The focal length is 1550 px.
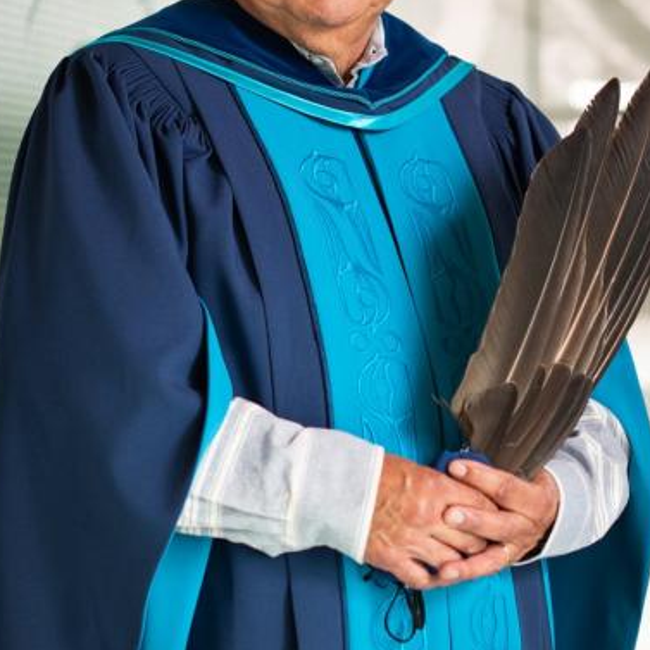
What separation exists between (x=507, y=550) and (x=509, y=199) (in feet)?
2.04

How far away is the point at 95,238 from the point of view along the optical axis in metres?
1.98

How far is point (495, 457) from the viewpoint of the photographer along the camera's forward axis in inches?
81.2

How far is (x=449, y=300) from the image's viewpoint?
2.29 meters

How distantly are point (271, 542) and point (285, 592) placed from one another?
172mm

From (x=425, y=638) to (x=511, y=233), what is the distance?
2.08 ft

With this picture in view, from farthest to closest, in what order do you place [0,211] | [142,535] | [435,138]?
[0,211]
[435,138]
[142,535]

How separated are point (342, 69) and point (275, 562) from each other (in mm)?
752

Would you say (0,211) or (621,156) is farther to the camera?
(0,211)

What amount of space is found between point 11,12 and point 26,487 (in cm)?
177

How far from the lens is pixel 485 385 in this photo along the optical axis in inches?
83.0

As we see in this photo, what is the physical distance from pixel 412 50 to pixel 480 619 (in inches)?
35.3

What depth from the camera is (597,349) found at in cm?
211

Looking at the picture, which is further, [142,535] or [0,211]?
[0,211]

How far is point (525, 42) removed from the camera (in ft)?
22.5

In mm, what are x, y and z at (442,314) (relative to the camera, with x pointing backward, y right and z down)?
(-2282, 172, -15)

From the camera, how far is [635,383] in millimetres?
2513

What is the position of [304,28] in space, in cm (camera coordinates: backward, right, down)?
(-226, -3, -43)

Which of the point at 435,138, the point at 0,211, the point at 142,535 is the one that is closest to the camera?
the point at 142,535

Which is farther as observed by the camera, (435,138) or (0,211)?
(0,211)

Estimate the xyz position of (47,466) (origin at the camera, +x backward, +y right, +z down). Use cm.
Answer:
(-201, -36, 18)

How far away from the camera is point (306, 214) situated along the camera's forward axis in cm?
219

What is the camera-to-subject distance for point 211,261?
6.86 ft
